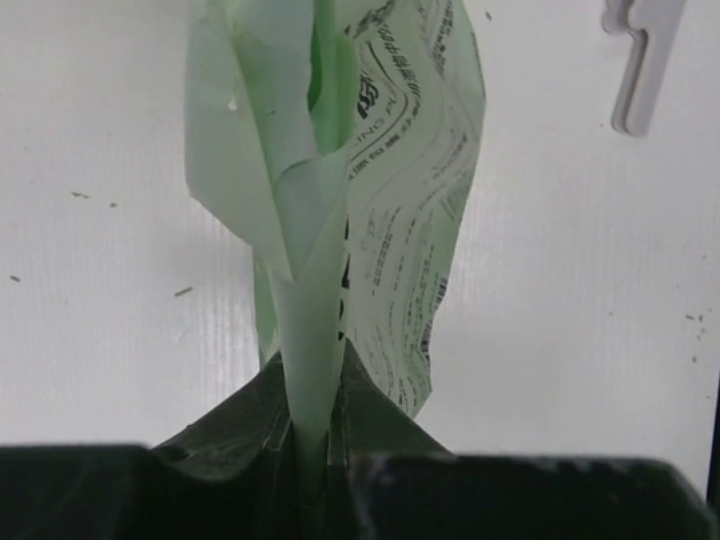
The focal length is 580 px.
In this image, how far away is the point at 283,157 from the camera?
78 mm

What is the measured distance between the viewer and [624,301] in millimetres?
372

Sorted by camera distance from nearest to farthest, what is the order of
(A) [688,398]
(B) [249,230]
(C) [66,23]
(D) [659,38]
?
(B) [249,230], (C) [66,23], (D) [659,38], (A) [688,398]

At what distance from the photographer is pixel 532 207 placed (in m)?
0.354

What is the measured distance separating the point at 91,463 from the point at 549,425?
382 mm

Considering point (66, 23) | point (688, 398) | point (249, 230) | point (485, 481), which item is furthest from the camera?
point (688, 398)

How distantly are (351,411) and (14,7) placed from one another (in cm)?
31.7

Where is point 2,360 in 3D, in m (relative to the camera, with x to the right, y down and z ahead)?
(-0.206, 0.052, 0.325)

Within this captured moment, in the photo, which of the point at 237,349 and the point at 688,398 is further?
the point at 688,398

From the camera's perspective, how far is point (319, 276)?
0.293 feet

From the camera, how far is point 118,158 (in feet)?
1.039

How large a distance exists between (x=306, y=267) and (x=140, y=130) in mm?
267

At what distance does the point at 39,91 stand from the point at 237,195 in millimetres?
288

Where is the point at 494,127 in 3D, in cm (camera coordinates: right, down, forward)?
(7.9, -8.3, 34.3)

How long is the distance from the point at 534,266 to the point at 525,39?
0.133m

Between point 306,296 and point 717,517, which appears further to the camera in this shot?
point 717,517

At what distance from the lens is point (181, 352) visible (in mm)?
338

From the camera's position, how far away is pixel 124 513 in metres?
0.032

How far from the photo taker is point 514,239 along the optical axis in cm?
35.5

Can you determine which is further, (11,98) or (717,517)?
(717,517)

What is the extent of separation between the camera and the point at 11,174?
31.0 centimetres

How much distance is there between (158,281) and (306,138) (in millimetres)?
276

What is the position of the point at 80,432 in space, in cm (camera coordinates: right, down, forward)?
(-16.6, 9.7, 33.7)
